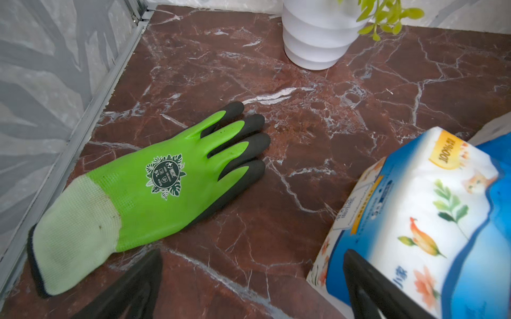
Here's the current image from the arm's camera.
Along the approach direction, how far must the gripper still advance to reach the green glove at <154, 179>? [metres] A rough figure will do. 0.09 metres
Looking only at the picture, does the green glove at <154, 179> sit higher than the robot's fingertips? yes
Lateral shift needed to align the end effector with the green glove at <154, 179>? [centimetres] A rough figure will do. 10 centimetres to the left
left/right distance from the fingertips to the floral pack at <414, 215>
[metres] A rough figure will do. 0.09 metres to the right
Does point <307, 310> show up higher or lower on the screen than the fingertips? lower
